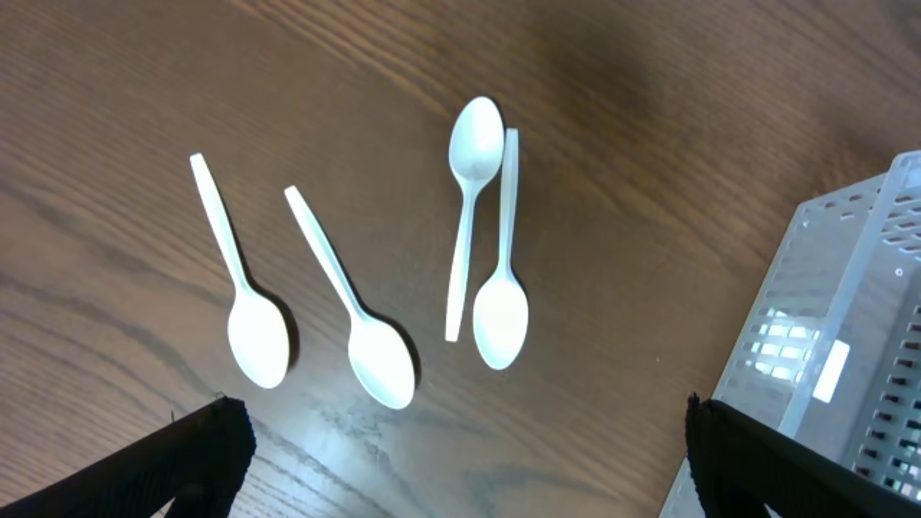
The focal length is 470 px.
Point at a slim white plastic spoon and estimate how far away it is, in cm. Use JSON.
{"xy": [500, 304], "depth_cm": 31.8}
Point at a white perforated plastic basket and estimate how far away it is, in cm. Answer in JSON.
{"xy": [855, 379], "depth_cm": 33.6}
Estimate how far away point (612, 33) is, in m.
0.348
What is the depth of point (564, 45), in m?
0.345
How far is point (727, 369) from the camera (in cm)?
33.1
